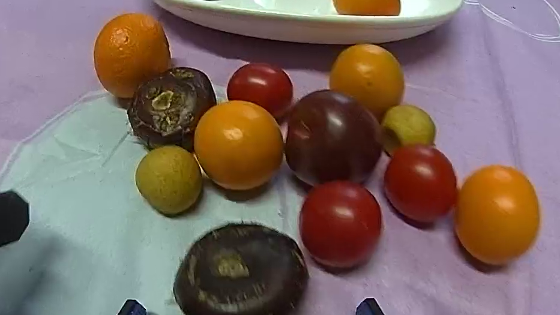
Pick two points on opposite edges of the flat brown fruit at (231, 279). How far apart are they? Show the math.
True size ≈ 4.1 cm
Edge pixels: (180, 260), (299, 306)
Size in the image = √((299 − 180)² + (306 − 260)²) = 128 px
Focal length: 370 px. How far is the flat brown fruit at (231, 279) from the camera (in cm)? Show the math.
Depth = focal length × true size ÷ size in the image = 370 × 4.1 ÷ 128 = 11.9 cm
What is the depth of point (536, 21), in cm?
24.3
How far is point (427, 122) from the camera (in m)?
0.15
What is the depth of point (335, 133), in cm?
12.7
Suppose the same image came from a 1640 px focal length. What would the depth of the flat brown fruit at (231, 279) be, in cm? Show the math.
Depth = focal length × true size ÷ size in the image = 1640 × 4.1 ÷ 128 = 52.5 cm
